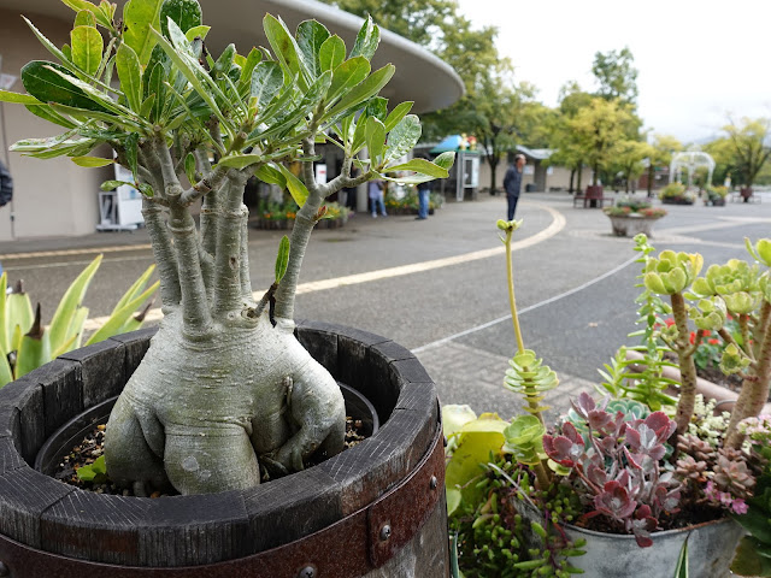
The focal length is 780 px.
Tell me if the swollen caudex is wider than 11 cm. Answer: Yes
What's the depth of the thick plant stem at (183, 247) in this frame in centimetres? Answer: 78.9
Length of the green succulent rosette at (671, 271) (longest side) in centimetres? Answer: 8.2
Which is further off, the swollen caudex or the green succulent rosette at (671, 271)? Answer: green succulent rosette
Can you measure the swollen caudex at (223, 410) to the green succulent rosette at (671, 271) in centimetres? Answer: 59.4
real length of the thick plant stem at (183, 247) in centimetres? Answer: 20.3
